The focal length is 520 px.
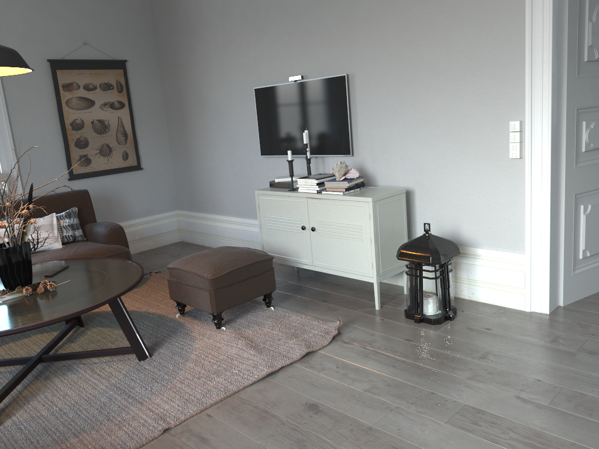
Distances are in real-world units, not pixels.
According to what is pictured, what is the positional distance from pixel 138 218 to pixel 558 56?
4.28m

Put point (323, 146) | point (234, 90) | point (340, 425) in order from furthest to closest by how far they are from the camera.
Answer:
1. point (234, 90)
2. point (323, 146)
3. point (340, 425)

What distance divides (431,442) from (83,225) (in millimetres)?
3581

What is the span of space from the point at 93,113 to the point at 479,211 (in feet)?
12.5

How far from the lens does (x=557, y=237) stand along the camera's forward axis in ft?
10.3

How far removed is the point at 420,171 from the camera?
3.59 metres

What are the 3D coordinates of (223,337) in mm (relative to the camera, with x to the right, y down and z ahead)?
(-462, 708, 3166)

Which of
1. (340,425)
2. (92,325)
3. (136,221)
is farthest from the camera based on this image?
(136,221)

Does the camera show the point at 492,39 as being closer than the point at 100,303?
No

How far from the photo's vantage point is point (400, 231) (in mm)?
3537

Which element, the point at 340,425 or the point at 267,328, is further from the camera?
the point at 267,328

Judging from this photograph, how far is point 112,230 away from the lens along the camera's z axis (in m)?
4.23

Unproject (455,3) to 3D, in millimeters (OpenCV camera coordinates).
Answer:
(953, -1330, 3173)

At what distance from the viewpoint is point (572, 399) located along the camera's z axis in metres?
2.26

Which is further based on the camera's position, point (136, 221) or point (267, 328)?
point (136, 221)

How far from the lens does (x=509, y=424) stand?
213cm

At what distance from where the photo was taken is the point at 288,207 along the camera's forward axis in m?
3.85

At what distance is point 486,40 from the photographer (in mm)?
3083

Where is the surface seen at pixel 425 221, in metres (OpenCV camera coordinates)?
(0.89, 0.01, 3.64)

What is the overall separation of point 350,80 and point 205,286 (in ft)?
6.07

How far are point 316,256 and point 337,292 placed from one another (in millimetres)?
326

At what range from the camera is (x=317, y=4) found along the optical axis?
12.9 ft

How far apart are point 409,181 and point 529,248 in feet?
3.05
